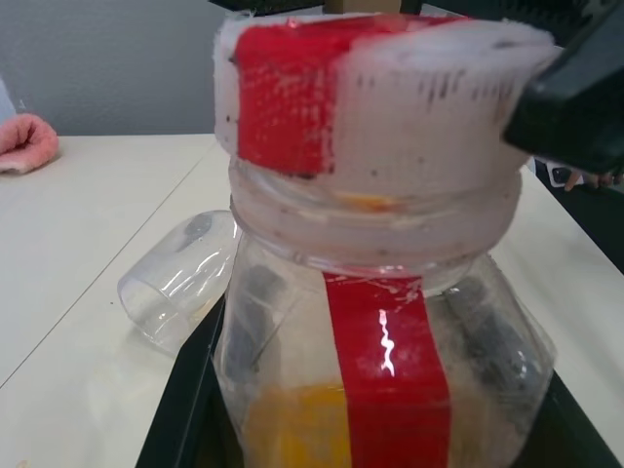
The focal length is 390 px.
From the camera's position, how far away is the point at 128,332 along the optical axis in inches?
10.13

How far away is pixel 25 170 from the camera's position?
514 mm

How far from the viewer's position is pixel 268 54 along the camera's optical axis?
6.1 cm

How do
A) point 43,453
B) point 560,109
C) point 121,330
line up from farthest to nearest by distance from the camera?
point 121,330
point 43,453
point 560,109

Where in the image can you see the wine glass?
(179, 277)

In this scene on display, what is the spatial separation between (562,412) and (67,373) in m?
0.264

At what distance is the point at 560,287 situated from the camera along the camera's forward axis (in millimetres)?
275

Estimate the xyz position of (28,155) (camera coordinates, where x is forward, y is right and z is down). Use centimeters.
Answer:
(52.4, -40.0, -11.2)

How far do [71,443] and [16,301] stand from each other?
153mm

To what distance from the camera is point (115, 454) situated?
0.189 m

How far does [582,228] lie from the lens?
1.105ft

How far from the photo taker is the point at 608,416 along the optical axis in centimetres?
19.6

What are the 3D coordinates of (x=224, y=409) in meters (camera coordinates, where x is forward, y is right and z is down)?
(0.062, -0.015, 0.028)

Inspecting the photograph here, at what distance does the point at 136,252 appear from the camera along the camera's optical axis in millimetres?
340

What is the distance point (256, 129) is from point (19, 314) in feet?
1.007

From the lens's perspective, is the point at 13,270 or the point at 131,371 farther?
the point at 13,270

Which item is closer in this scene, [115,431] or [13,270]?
[115,431]

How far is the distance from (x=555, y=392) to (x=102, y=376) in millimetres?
244
